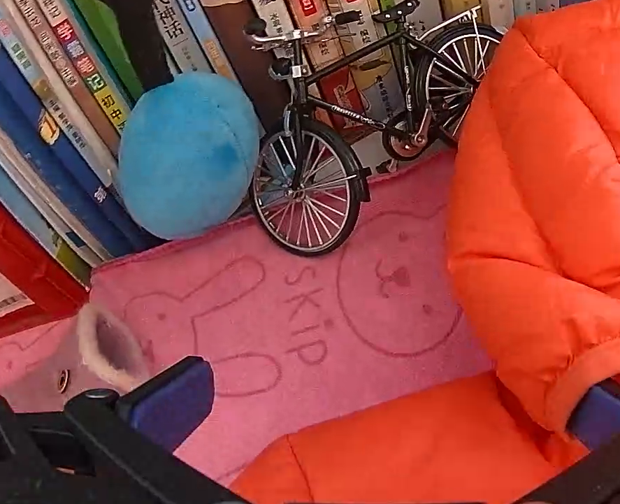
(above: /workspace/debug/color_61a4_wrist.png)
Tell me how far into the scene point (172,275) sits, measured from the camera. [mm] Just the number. 278
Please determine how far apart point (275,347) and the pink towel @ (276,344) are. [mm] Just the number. 2
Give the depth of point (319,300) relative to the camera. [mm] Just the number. 242
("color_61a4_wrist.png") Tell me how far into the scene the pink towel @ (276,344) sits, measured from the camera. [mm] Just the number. 238
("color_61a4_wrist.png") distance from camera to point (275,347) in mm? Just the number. 236
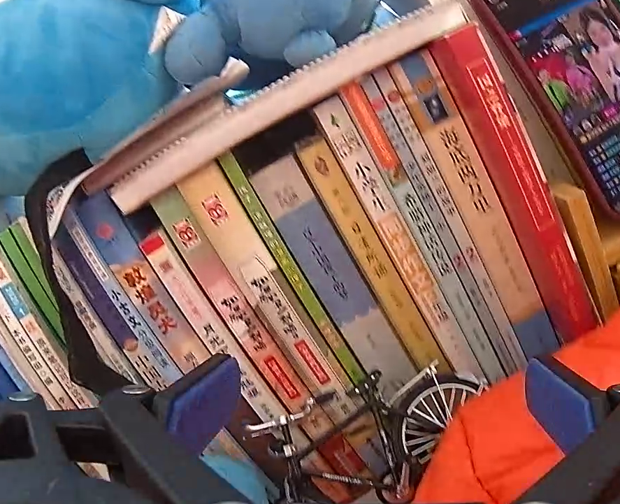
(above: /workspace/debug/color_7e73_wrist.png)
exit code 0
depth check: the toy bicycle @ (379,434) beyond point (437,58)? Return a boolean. True
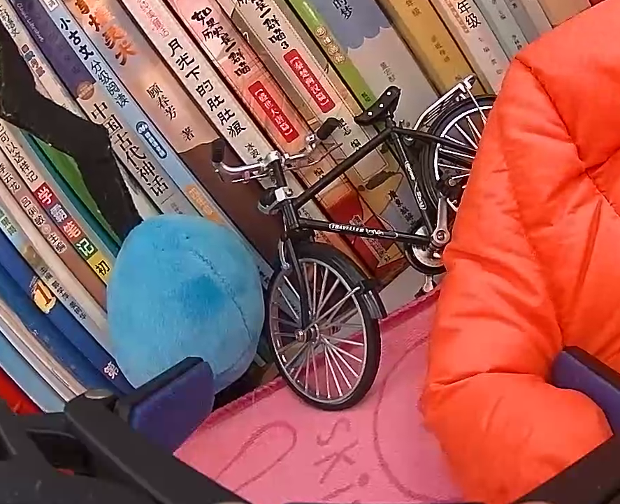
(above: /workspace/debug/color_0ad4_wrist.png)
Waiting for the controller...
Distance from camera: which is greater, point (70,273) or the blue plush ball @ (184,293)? point (70,273)
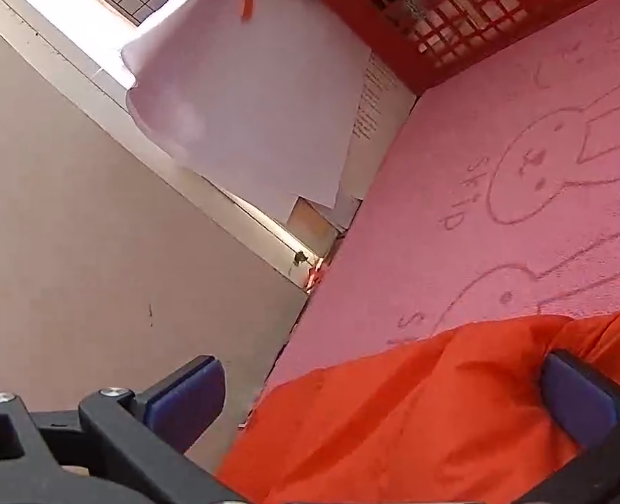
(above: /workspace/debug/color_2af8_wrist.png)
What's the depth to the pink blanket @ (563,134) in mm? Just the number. 224
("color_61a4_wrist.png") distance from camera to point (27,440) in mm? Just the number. 79
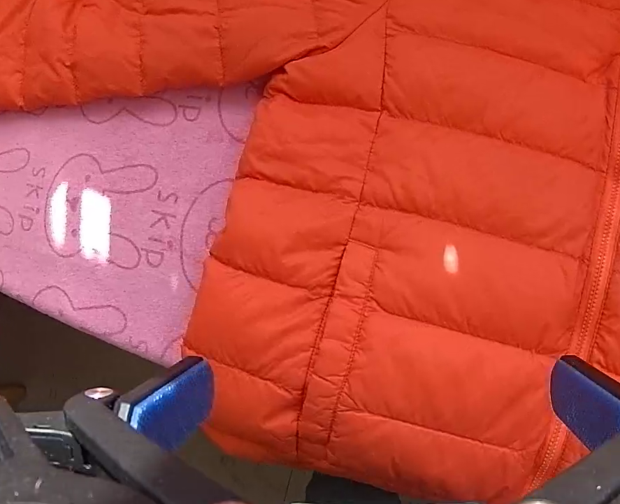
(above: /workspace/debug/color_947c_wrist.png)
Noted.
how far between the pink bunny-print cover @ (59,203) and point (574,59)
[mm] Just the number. 387
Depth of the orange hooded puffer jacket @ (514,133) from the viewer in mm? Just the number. 288
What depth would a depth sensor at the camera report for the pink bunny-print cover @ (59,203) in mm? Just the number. 377
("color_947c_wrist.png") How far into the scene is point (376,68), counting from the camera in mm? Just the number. 308
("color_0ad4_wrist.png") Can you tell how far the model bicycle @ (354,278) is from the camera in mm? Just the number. 190
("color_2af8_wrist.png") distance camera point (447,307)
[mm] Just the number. 217
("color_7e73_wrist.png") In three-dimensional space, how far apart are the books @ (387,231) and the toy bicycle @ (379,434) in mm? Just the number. 116
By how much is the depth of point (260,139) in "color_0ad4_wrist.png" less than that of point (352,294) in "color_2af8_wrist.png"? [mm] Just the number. 65
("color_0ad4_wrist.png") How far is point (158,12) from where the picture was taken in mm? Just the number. 202
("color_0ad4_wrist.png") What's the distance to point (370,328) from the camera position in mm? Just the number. 186
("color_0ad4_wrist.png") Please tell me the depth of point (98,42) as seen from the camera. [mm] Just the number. 208
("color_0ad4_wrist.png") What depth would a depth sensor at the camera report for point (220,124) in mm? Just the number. 223
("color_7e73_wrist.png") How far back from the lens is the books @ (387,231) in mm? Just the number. 280
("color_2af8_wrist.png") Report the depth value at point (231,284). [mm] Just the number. 323
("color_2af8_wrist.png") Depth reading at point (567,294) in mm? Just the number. 165
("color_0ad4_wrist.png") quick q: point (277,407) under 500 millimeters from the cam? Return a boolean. True
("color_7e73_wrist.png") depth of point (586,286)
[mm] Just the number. 261
